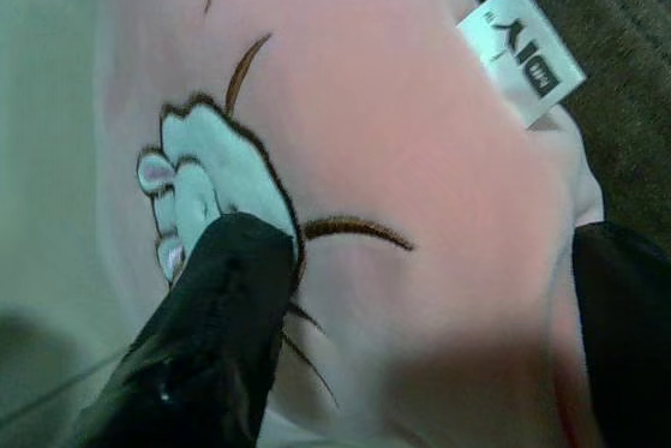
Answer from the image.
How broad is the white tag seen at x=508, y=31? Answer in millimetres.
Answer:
13
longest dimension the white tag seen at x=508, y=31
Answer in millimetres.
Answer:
23
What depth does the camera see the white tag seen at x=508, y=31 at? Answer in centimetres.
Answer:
8.8
